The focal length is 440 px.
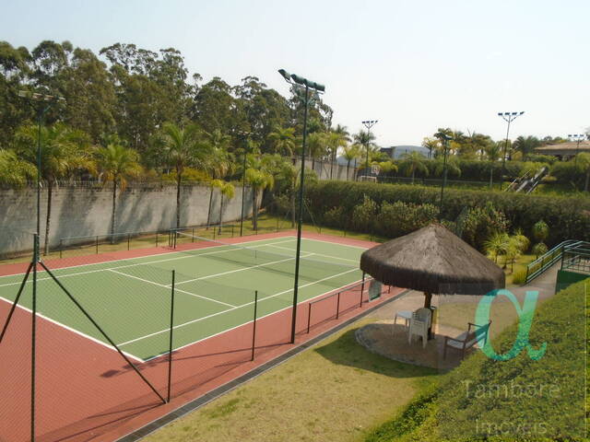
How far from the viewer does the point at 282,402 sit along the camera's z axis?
9234 mm

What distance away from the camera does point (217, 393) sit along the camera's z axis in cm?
979

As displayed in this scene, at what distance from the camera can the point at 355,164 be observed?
58.9 metres

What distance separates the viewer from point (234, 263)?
2389 cm

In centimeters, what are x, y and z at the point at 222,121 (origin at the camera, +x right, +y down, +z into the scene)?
(-979, -1353, 5984)

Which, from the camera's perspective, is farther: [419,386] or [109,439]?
[419,386]

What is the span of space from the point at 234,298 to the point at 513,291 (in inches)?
426

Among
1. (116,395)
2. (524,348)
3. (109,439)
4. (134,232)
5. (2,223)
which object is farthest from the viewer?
(134,232)

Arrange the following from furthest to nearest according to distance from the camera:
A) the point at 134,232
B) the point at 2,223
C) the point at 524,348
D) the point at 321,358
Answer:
the point at 134,232 → the point at 2,223 → the point at 321,358 → the point at 524,348

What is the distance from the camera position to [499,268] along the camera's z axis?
1320cm

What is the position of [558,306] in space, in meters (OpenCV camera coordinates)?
(5.09, 1.65, 8.55)

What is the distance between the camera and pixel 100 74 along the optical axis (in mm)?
42969

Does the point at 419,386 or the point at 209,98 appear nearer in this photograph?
the point at 419,386

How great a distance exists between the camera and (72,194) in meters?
26.3

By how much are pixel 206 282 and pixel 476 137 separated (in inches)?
2645

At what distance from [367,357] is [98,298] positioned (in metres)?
10.2

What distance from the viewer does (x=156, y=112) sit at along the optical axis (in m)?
48.1

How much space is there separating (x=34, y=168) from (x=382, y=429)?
21971mm

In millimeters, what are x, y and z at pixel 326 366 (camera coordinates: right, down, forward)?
(805, 3696, 11188)

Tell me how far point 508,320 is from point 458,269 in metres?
2.37

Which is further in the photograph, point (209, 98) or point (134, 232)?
point (209, 98)

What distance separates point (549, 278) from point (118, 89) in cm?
4691

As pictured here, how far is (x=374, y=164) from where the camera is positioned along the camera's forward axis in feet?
193
